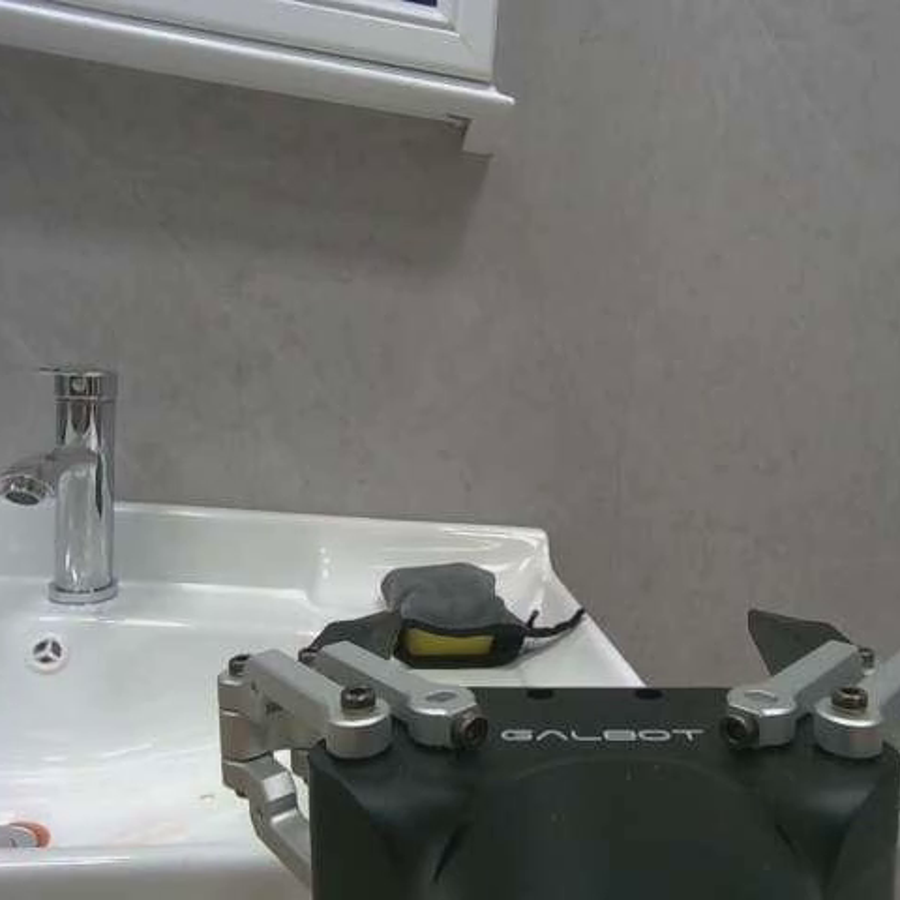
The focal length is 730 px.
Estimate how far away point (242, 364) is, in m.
0.688
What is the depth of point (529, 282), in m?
0.737
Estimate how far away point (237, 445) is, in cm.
69.4
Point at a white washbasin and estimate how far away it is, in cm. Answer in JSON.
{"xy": [81, 707], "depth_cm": 55.5}
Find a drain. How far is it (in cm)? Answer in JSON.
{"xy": [47, 657], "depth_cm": 55.6}
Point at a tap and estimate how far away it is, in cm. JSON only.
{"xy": [72, 473], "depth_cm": 58.2}
